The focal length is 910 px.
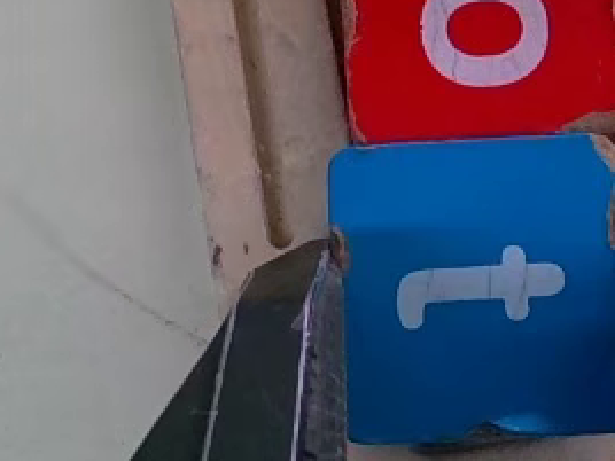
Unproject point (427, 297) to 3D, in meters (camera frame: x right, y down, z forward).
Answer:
(0.013, 0.007, 0.097)

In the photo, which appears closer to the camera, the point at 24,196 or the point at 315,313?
the point at 315,313

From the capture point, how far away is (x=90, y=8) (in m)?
0.123

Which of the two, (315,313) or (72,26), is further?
(72,26)

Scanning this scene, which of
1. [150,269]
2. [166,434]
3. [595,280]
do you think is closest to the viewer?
[166,434]

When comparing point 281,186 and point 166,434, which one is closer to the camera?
point 166,434

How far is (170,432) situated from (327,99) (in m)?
0.055

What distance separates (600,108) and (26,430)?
0.083m

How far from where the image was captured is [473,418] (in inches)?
3.78

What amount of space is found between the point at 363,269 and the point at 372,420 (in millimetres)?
16

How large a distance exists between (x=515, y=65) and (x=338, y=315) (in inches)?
1.51

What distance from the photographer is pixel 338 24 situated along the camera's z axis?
11.5cm

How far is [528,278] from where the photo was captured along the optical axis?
0.314 feet

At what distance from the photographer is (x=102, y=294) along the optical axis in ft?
0.391

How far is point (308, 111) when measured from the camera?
0.113 metres

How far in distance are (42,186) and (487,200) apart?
0.060 meters

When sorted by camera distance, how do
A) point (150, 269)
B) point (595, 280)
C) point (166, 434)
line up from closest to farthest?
point (166, 434), point (595, 280), point (150, 269)

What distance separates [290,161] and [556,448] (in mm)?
48

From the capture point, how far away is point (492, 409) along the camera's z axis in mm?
96

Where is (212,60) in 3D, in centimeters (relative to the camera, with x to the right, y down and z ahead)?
(-1.2, -2.2, 11.6)

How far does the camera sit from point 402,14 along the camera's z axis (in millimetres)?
108

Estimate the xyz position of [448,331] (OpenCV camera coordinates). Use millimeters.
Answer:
(15, 11, 96)

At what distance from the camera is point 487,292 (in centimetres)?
9.6
